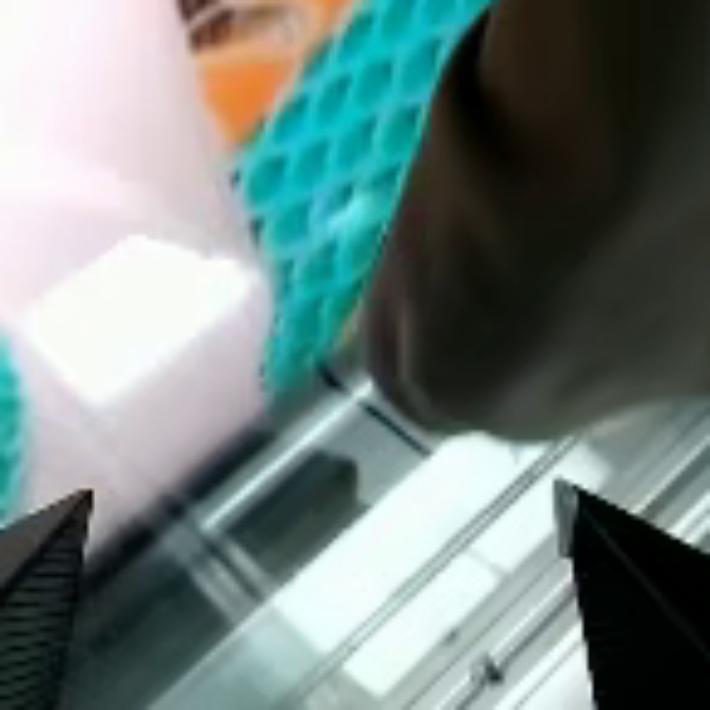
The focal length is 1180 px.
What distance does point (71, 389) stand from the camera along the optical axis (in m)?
0.21

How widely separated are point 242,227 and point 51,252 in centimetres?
4.0

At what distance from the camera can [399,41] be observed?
0.728 feet

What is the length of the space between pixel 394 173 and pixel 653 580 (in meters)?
0.15

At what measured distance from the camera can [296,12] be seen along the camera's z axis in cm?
20.2

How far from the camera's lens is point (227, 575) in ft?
0.85

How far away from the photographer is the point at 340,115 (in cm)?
22.2

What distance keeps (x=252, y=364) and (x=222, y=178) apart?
0.143ft

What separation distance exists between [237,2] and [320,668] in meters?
0.17

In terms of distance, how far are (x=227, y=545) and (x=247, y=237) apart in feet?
0.24

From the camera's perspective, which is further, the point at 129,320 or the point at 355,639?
the point at 355,639

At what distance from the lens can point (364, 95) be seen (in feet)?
0.73

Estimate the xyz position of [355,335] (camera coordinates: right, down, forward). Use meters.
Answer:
(0.000, -0.004, 0.256)

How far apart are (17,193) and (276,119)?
0.168 ft

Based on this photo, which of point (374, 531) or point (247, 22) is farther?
point (374, 531)

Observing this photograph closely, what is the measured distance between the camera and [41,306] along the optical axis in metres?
0.20

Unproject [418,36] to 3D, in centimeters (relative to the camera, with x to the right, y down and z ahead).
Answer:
(1.2, -6.1, 22.4)

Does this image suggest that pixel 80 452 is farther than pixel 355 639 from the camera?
No

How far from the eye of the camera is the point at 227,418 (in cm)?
24.1

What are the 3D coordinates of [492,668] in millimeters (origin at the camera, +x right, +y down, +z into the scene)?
(40, 93, 349)

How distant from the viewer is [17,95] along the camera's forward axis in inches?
6.91
